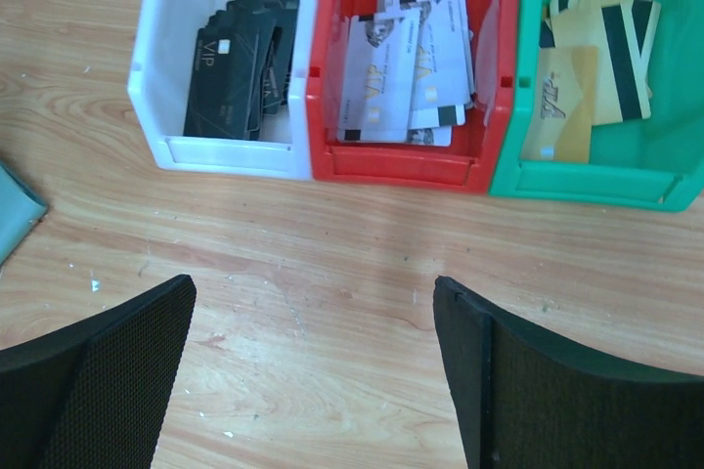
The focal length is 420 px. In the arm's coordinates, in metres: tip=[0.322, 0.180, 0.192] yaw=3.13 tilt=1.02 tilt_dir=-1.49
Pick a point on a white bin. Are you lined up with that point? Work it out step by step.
White bin: at (274, 156)
Spot straight below the gripper: (356, 291)
Error right in the picture ≈ -0.053 m
Error up in the picture ≈ 0.093 m
Picture right, in the arm's axes = (cos(yaw), sin(yaw)) = (cos(3.13), sin(3.13)) = (-1.000, 0.012)
Picture up, in the arm's axes = (-sin(yaw), cos(yaw)) = (-0.012, -1.000)
Move = error right × picture right + error up × picture up = -0.053 × (-1.000, 0.012) + 0.093 × (-0.012, -1.000) = (0.052, -0.094) m
Target = tip + move = (0.322, 0.180) + (0.052, -0.094) = (0.374, 0.086) m
Length of the move = √(0.052² + (-0.094)²) = 0.107 m
Lined up (within 0.02 m)? 0.107 ≥ 0.02, so no
